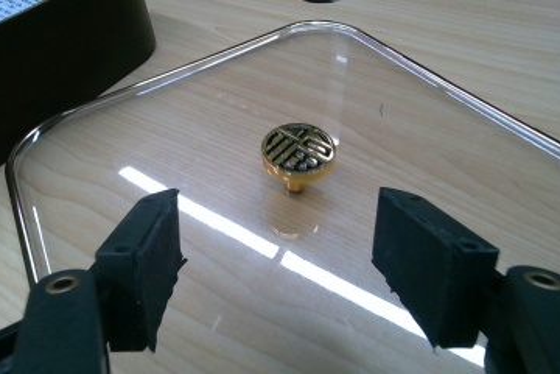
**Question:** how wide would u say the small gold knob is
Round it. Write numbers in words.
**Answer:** Three centimetres

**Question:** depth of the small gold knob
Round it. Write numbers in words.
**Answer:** Fifteen centimetres

